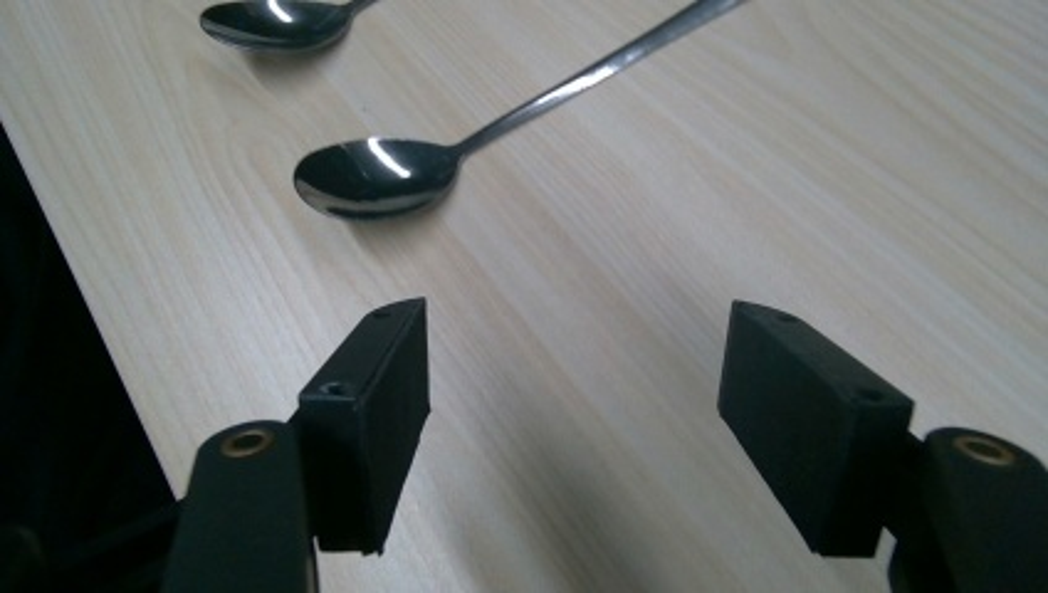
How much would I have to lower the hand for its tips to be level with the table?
Around 4.3 cm.

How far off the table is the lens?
Around 15.0 cm.

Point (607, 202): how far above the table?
Around 0.0 cm.

